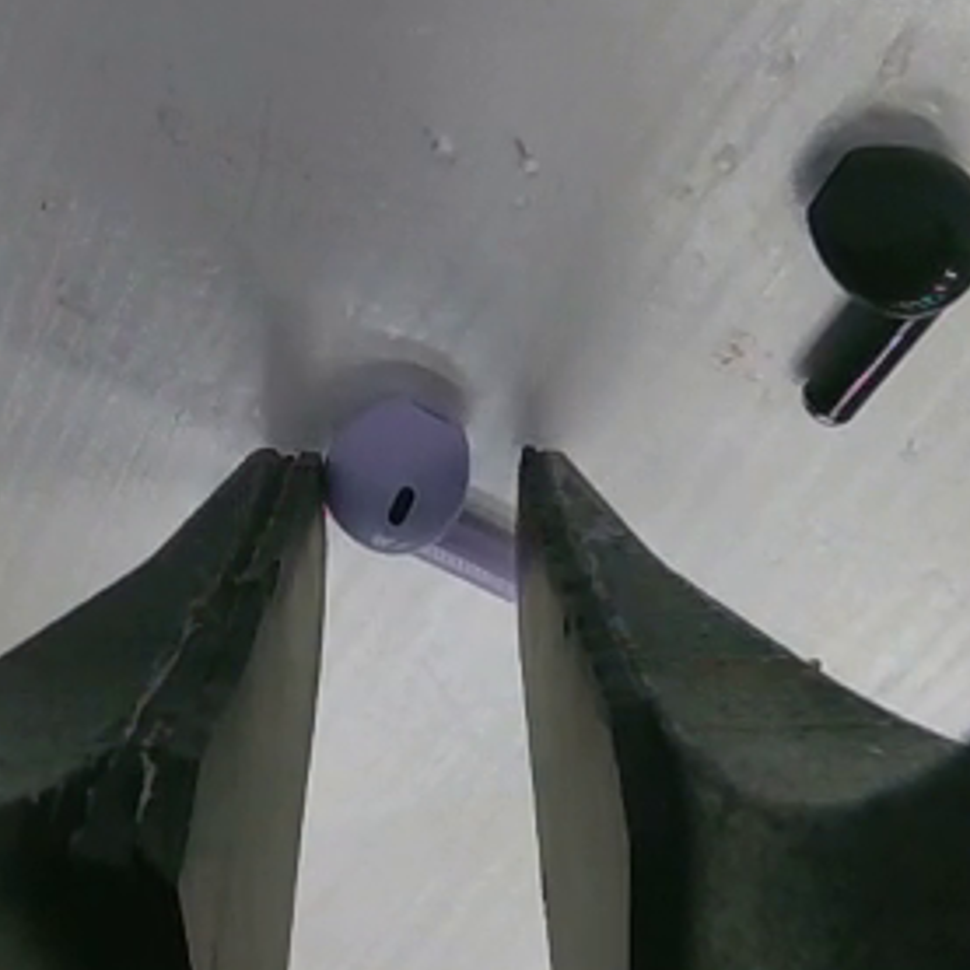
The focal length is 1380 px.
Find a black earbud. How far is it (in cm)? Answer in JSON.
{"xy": [898, 215], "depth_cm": 12.7}
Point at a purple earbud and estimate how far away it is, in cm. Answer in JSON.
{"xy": [400, 502], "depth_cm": 14.8}
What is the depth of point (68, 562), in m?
0.163
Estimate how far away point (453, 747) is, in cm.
18.5
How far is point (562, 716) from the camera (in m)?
0.096
